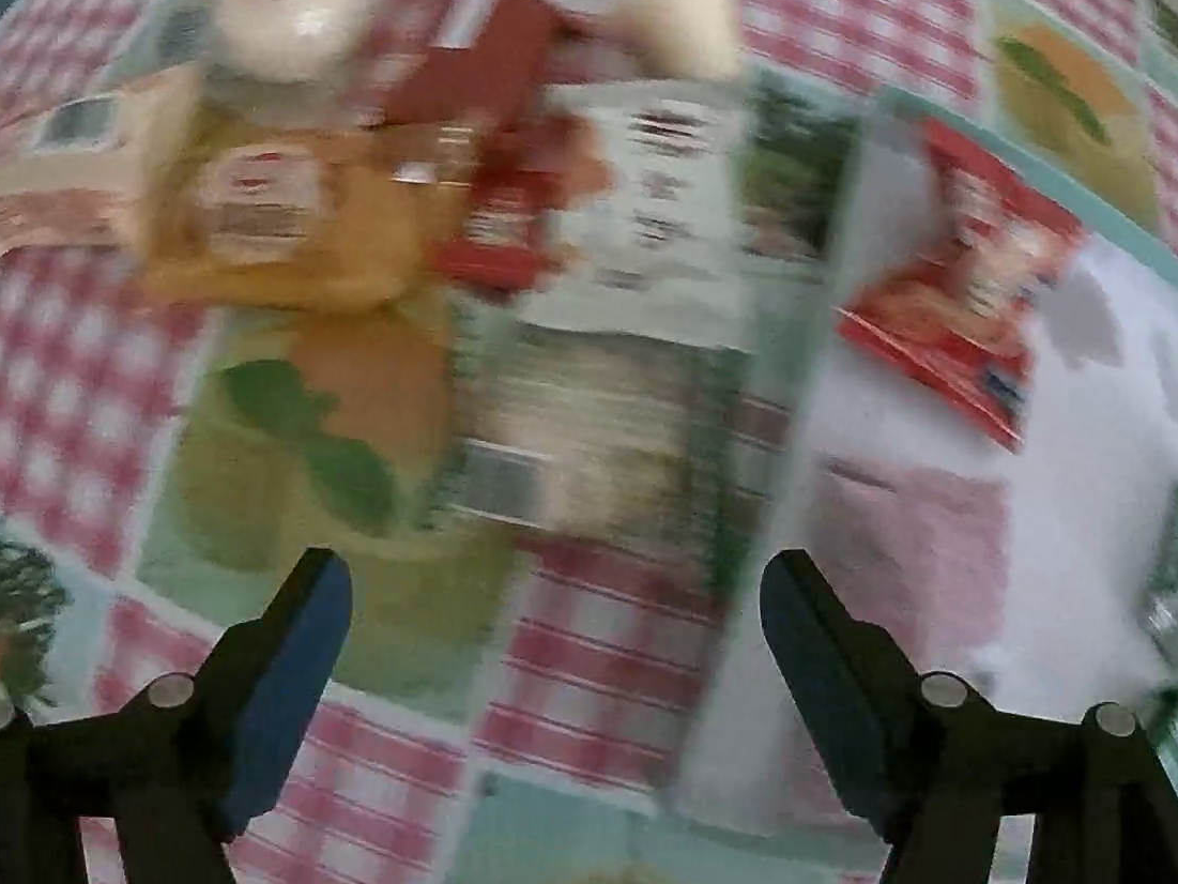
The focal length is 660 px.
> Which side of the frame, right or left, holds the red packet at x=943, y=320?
right
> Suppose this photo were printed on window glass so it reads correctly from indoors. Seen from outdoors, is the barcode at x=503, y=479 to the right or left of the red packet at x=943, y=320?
right
